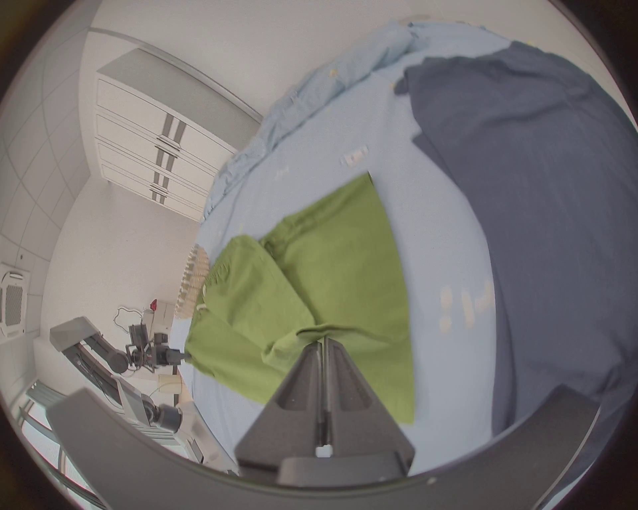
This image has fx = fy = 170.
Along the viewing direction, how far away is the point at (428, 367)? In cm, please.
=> 10.6 cm
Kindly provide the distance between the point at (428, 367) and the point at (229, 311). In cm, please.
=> 27.2 cm
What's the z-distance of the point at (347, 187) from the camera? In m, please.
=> 0.212 m
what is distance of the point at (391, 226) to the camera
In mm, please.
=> 170 mm
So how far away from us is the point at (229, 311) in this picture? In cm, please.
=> 25.3 cm
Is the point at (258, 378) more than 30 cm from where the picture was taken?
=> No
